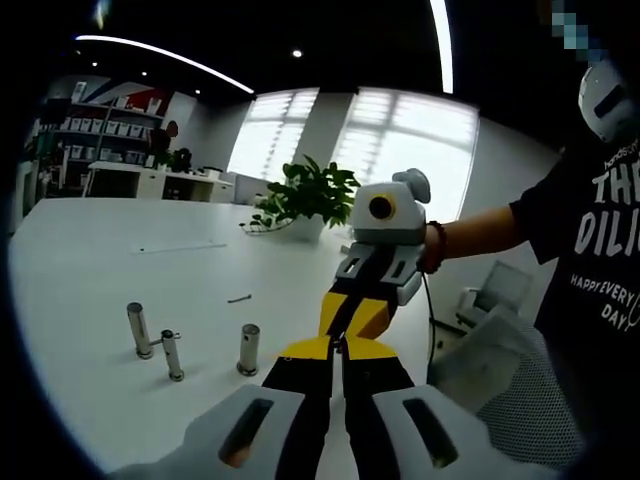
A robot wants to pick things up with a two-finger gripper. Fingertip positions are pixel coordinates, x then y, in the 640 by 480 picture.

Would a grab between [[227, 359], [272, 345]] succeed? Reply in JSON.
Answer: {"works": true}

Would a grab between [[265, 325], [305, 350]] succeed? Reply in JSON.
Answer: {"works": false, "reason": "misses"}

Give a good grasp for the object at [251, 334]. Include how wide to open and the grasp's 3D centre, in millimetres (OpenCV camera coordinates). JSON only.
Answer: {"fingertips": [[230, 346], [266, 354]], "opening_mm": 41, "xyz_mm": [-91, 116, 195]}

